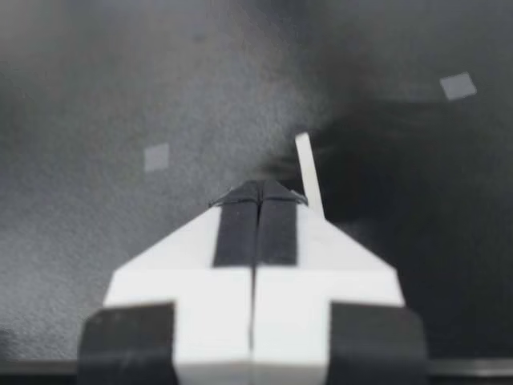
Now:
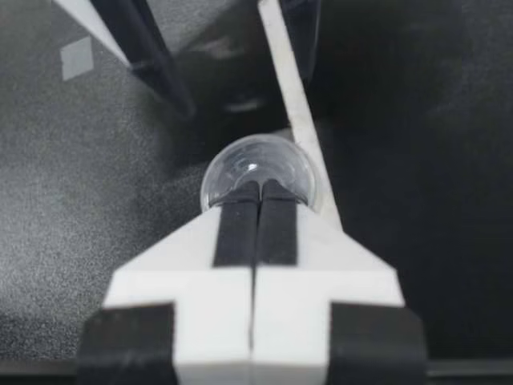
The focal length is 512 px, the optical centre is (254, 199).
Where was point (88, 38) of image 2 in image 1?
[167, 145]
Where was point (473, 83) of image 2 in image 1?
[436, 210]
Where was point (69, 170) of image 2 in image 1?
[141, 236]
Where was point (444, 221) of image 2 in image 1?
[410, 301]
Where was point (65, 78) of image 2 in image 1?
[146, 170]
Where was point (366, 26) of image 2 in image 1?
[368, 163]
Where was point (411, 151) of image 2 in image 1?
[391, 251]
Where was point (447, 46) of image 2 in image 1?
[421, 184]
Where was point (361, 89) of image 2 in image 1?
[360, 205]
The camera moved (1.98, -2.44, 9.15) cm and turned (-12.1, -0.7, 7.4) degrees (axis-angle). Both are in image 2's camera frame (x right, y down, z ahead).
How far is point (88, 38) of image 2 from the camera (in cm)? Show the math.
Same point in image 1: (167, 145)
Lens distortion: small
Corrected for the turn = (167, 145) rotated by (12.1, 0.7, -7.4) degrees = (156, 44)
Parallax in x = 156 - 88 = 68 px
Pixels from centre = 156 - 254 = -98 px
Depth = (focal length * move right - pixels from centre * move ahead) / parallax = (512 * 1.98 - (-98) * 9.15) / 68 = (1013.76 - (-896.7)) / 68 = 1910.46 / 68 = 28.1 cm
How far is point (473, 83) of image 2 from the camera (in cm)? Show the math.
Same point in image 1: (436, 210)
Lens distortion: small
Corrected for the turn = (436, 210) rotated by (12.1, 0.7, -7.4) degrees = (440, 76)
Parallax in x = 440 - 473 = -33 px
Pixels from centre = 440 - 254 = 186 px
Depth = (focal length * move right - pixels from centre * move ahead) / parallax = (512 * 1.98 - 186 * 9.15) / (-33) = (1013.76 - 1701.9) / (-33) = -688.14 / (-33) = 20.9 cm
